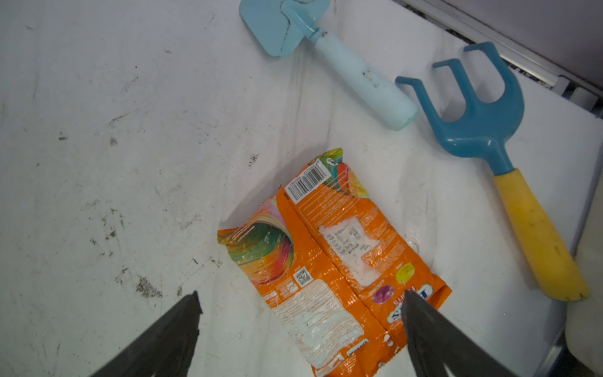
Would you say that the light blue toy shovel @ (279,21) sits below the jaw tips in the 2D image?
no
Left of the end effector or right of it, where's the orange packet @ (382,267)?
right
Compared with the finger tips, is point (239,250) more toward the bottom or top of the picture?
top
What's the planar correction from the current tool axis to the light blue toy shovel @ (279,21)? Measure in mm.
18 mm left and 124 mm up
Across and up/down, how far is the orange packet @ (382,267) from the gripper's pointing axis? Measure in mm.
63 mm right and 38 mm down
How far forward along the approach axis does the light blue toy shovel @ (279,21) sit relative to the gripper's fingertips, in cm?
16.2 cm
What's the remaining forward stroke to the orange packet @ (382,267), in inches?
2.2 in
